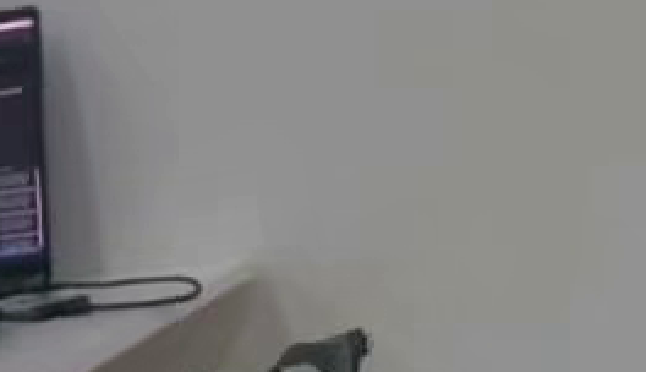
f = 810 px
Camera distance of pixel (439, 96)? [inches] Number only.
27.5
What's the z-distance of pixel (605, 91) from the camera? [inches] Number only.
25.7
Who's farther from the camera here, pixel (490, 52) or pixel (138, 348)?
pixel (138, 348)
